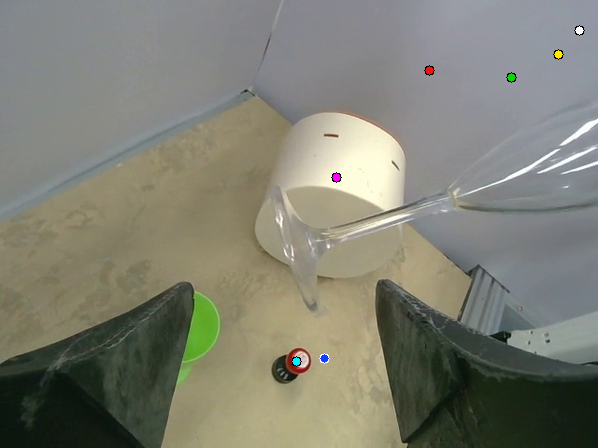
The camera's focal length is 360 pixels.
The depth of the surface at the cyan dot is 52 centimeters.
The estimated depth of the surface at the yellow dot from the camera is 58 centimeters.
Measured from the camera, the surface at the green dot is 64 centimeters away.
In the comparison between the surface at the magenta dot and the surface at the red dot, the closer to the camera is the surface at the magenta dot.
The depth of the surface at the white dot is 55 centimeters.
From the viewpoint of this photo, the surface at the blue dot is 62 centimeters away.
